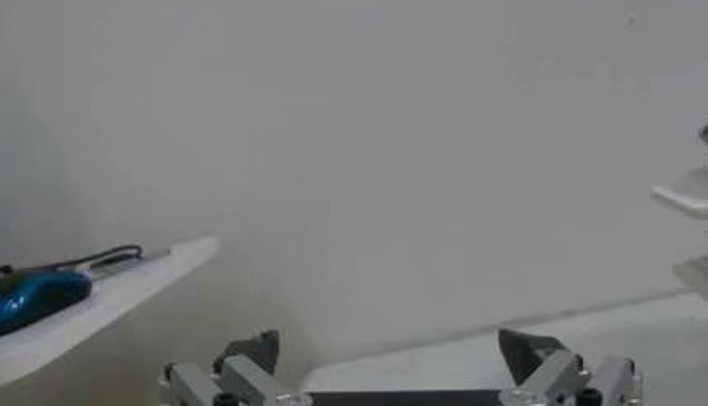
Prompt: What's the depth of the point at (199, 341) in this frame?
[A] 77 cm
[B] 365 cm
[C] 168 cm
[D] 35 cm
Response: [A] 77 cm

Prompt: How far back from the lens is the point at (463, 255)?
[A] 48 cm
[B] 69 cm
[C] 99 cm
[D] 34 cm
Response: [B] 69 cm

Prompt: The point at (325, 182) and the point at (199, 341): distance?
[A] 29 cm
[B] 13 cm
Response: [A] 29 cm

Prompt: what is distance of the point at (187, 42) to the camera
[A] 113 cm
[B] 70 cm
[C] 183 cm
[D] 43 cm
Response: [B] 70 cm

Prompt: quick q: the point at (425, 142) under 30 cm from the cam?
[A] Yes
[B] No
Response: [B] No

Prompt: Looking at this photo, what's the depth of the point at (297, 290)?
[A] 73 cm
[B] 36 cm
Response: [A] 73 cm

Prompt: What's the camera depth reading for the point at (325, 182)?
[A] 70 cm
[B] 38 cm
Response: [A] 70 cm

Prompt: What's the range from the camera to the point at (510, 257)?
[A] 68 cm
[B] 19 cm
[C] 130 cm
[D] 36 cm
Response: [A] 68 cm

